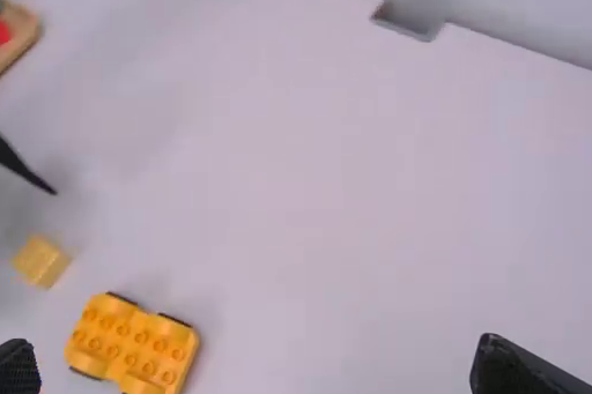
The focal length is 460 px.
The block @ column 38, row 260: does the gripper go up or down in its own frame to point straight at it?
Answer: It's down.
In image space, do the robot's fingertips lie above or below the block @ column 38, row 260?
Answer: In the image, the robot's fingertips are below the block @ column 38, row 260.
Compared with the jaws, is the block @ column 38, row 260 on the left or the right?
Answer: That's left.
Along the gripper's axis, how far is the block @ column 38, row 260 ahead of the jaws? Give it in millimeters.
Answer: Something like 246 millimeters.
